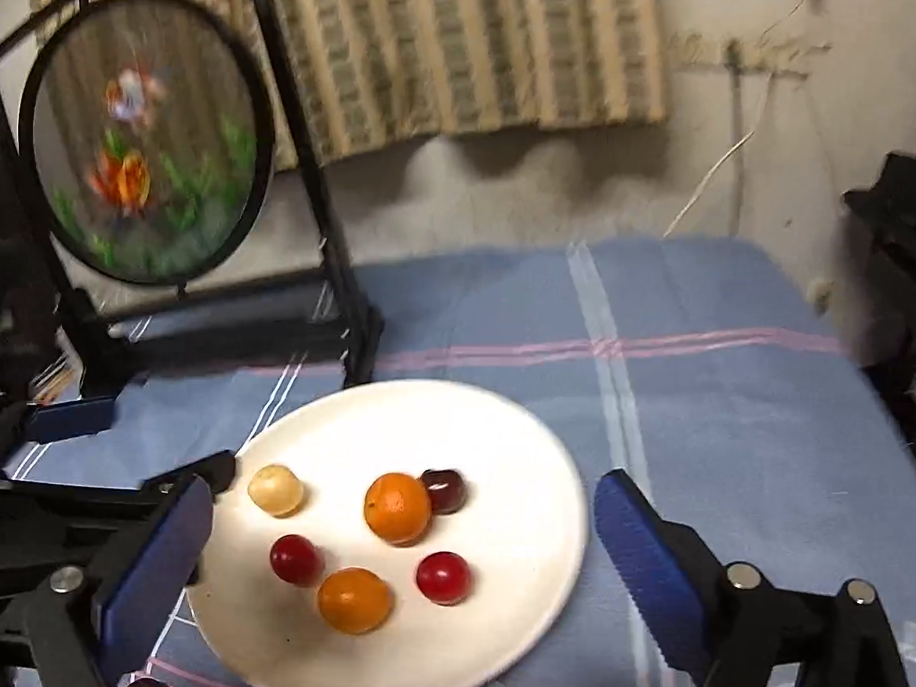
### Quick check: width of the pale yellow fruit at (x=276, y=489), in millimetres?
About 42 mm.

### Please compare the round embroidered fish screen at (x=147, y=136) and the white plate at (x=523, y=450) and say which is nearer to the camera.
The white plate.

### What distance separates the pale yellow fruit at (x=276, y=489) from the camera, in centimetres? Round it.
About 32 cm.

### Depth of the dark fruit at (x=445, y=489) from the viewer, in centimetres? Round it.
About 30 cm.

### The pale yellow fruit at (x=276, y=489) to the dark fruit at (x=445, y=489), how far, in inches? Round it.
About 5 in.

